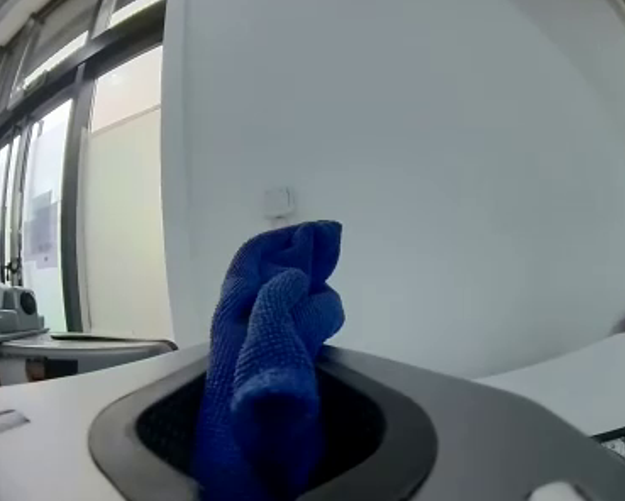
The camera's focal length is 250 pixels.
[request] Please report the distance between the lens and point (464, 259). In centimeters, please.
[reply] Around 64.3 cm.
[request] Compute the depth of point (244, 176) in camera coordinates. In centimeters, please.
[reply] 69.3 cm or so.
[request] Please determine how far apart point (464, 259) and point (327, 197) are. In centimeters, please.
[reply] It's about 39.6 cm.
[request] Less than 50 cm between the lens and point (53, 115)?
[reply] Nope
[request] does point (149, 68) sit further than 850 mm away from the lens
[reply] Yep
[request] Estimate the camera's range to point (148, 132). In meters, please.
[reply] About 1.094 m.
